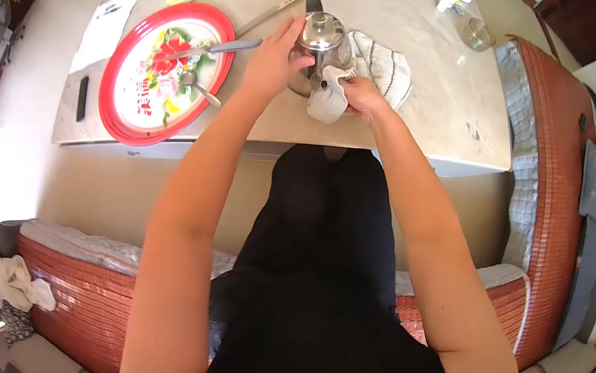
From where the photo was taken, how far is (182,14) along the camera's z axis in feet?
1.442

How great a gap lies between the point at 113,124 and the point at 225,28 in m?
0.344

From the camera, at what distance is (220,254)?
0.712 m

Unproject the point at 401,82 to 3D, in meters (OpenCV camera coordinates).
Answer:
(0.212, -0.216, 0.442)

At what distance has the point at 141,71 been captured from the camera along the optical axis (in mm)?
480

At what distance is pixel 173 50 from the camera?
479mm

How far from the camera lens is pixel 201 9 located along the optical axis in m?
0.430

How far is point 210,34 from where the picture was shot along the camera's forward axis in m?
0.485

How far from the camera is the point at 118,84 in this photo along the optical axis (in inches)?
19.01

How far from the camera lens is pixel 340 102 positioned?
39.0cm

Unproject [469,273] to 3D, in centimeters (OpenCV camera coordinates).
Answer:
(20.8, 10.3, 23.1)

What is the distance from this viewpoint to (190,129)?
44.6cm

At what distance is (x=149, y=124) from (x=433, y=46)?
724mm

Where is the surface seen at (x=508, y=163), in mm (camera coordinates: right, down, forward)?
(546, -67, 462)
